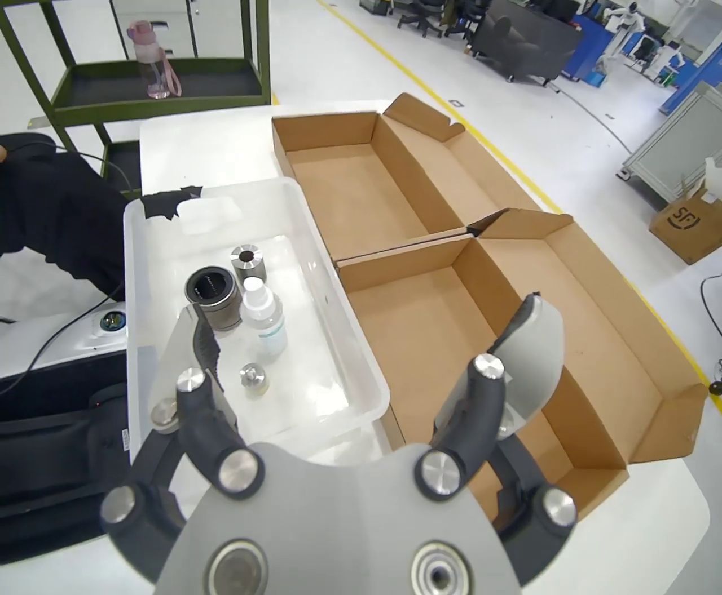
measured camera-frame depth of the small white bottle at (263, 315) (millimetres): 237
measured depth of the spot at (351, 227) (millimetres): 440
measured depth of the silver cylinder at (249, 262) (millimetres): 326
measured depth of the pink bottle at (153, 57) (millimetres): 764
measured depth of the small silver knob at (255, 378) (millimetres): 289
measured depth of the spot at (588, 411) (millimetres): 275
